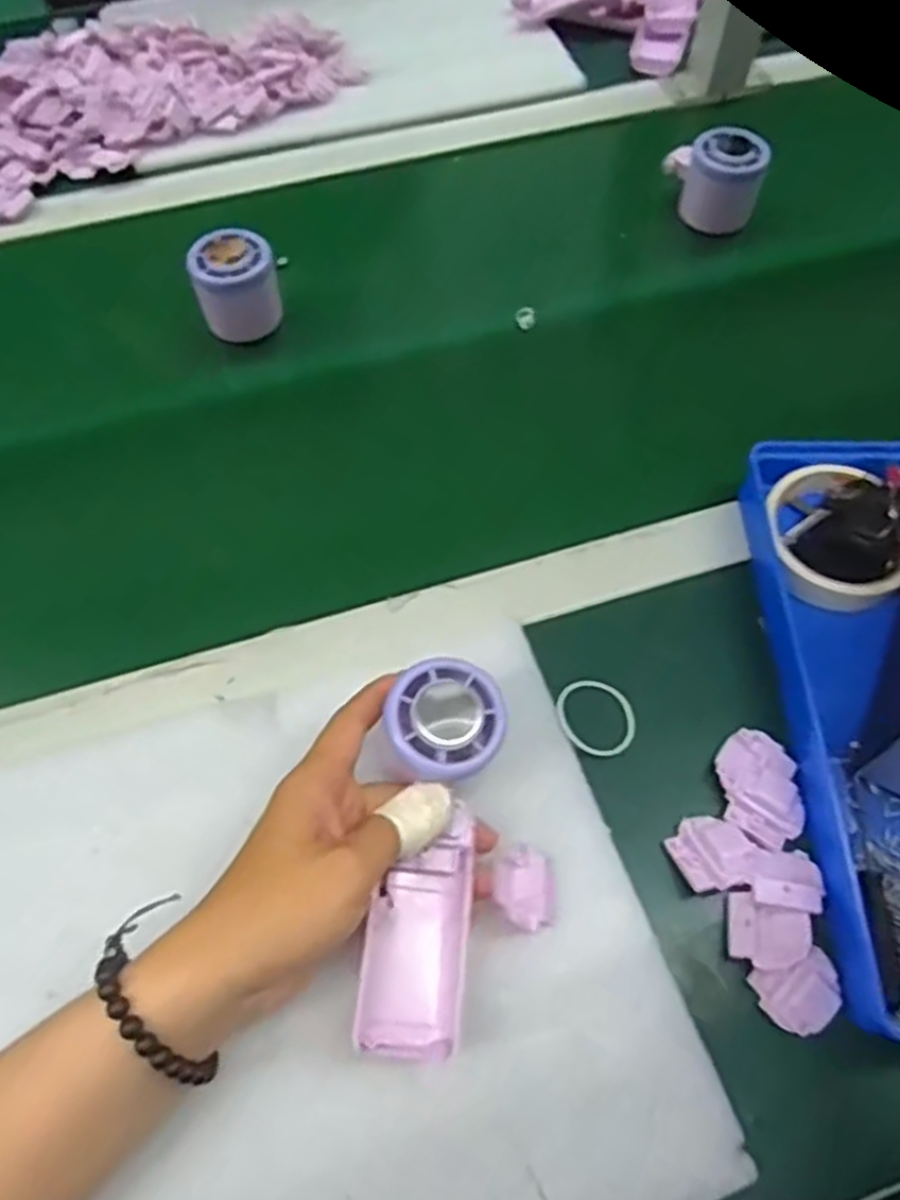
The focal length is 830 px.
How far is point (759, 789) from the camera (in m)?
0.42
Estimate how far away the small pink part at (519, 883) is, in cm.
38.8
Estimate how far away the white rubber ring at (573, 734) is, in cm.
44.5
